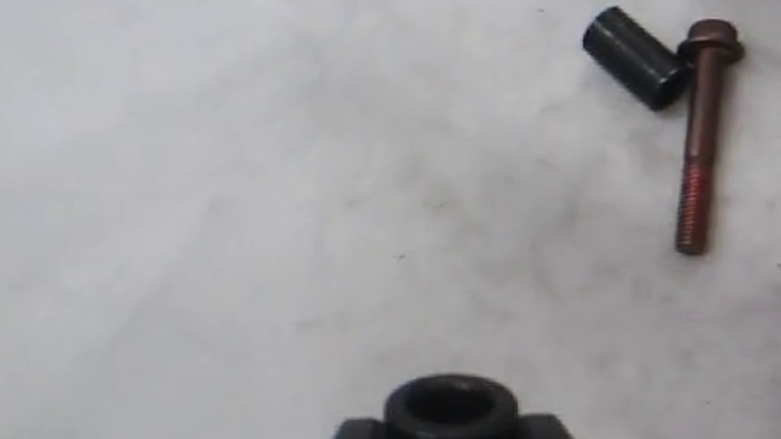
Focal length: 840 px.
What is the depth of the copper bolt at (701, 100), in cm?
26.6
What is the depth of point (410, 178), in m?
0.296
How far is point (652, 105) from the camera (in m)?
0.272
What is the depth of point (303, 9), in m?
0.332
